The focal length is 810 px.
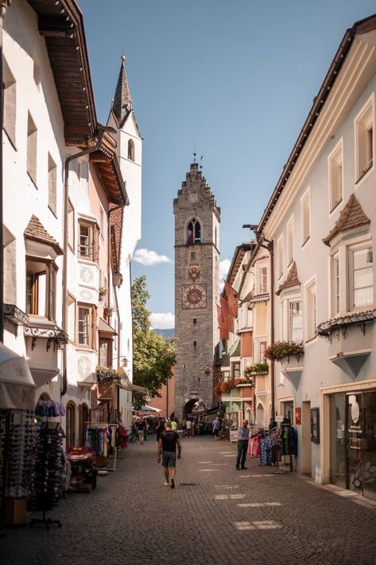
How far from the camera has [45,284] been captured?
17.1 metres

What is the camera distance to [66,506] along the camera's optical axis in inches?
617

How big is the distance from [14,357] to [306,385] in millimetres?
14227

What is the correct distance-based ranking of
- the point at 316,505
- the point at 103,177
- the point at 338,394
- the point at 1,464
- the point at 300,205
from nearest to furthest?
1. the point at 1,464
2. the point at 316,505
3. the point at 338,394
4. the point at 300,205
5. the point at 103,177

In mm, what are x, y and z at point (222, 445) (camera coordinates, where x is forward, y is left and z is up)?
(46844, -2031, -9487)

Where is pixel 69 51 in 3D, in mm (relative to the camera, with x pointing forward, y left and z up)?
(18109, 2659, 5203)

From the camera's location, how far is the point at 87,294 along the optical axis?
24.9 m

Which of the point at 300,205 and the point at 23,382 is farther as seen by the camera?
the point at 300,205

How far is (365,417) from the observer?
1689 centimetres

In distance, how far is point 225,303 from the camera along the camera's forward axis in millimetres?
48219

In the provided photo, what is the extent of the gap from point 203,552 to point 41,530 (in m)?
3.07

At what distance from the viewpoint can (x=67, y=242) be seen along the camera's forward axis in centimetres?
2128

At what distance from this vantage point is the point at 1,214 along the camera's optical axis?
42.1 feet

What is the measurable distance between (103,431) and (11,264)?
34.8 ft

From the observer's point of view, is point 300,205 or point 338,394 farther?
point 300,205

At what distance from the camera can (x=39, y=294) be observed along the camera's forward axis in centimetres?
1712

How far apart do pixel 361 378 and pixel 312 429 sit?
5.41 meters

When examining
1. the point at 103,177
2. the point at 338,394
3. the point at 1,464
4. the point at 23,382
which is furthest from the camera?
the point at 103,177

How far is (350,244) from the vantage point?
1689 cm

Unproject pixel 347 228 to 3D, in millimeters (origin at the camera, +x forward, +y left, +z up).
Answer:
(16766, -3321, 1115)

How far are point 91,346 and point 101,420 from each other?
30.7ft

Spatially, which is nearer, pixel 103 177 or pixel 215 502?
pixel 215 502

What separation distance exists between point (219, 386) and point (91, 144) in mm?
33941
